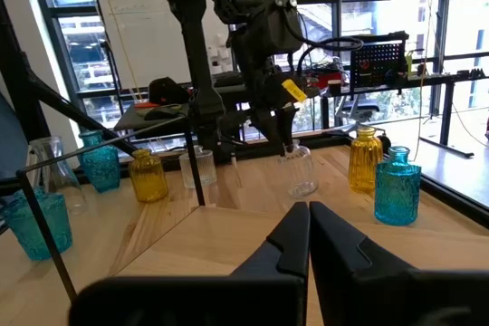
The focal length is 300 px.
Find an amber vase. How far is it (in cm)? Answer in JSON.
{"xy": [367, 144], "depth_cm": 53.2}
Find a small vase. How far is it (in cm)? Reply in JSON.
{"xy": [397, 173], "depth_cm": 41.8}
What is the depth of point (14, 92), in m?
0.606
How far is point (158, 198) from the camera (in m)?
0.579
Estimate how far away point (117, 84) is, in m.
3.040
